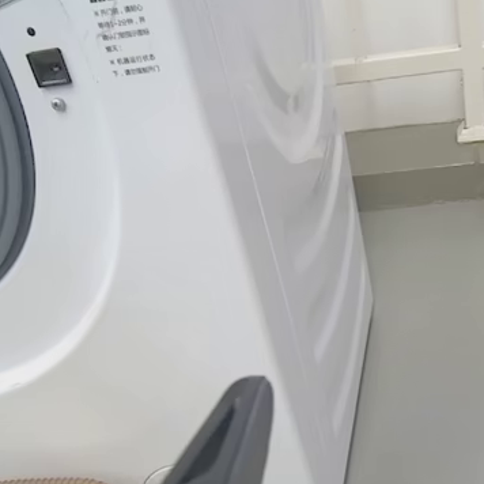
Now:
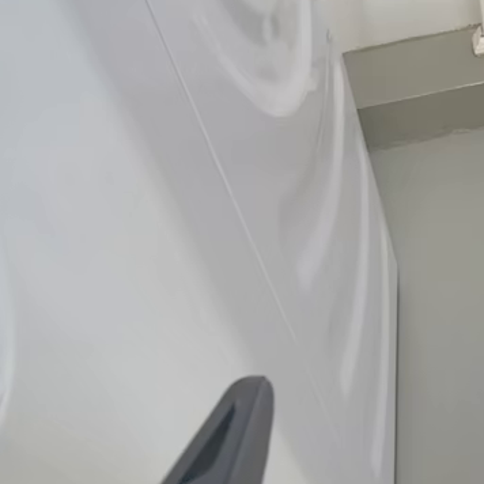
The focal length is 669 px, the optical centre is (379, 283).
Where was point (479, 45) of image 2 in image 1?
[461, 135]
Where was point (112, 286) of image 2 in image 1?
[182, 240]
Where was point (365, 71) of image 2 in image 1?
[363, 147]
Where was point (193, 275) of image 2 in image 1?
[232, 238]
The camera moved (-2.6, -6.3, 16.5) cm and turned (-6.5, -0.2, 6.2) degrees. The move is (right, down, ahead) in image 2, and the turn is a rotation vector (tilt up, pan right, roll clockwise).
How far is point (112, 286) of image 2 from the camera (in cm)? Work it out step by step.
Match in image 1: (182, 240)
Lens distortion: small
Without the rotation = (182, 240) rotated by (6.5, 0.2, -6.2) degrees = (175, 185)
Shift in y = 185 - 286 = -101 px
Pixels from centre = 185 - 283 = -98 px
Depth = (focal length * move down - pixels from centre * move ahead) / shift = (669 * (-6.3) - (-98) * 16.5) / (-101) = (-4214.7 - (-1617)) / (-101) = -2597.7 / (-101) = 25.7 cm
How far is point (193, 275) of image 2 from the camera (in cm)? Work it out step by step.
Match in image 1: (232, 238)
Lens distortion: small
Without the rotation = (232, 238) rotated by (6.5, 0.2, -6.2) degrees = (224, 177)
Shift in y = 177 - 275 = -98 px
Pixels from centre = 177 - 283 = -106 px
Depth = (focal length * move down - pixels from centre * move ahead) / shift = (669 * (-6.3) - (-106) * 16.5) / (-98) = (-4214.7 - (-1749)) / (-98) = -2465.7 / (-98) = 25.2 cm
